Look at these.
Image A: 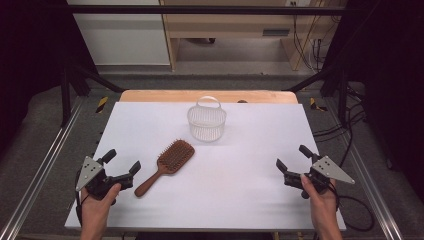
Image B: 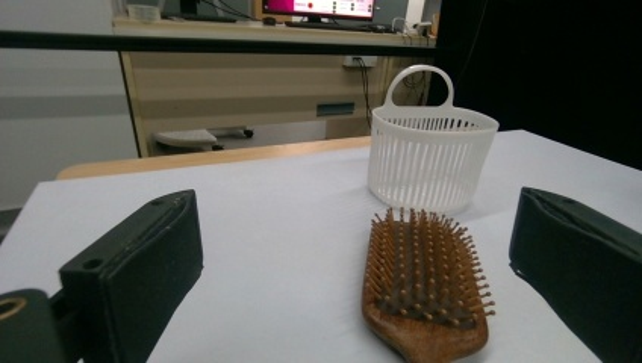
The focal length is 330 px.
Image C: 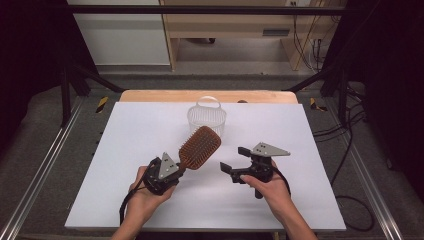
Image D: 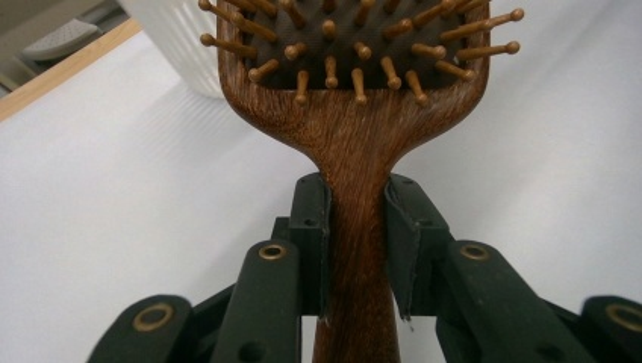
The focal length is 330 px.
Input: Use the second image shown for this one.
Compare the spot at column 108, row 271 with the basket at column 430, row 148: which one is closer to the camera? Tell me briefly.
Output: The nearer one is the spot at column 108, row 271.
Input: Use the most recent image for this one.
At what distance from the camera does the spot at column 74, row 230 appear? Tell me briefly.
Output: Maybe 221 millimetres.
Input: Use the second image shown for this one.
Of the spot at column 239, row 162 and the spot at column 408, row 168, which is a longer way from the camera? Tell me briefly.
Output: The spot at column 239, row 162, I'd say.
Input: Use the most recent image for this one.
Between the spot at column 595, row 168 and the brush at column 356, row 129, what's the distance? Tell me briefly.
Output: Close to 159 millimetres.
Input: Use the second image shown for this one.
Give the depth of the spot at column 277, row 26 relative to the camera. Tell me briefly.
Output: 1519 millimetres or so.
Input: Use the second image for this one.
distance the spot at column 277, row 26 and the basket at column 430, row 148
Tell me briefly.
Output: About 1422 millimetres.
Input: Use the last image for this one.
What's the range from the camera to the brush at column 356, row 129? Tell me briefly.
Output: It's roughly 78 millimetres from the lens.
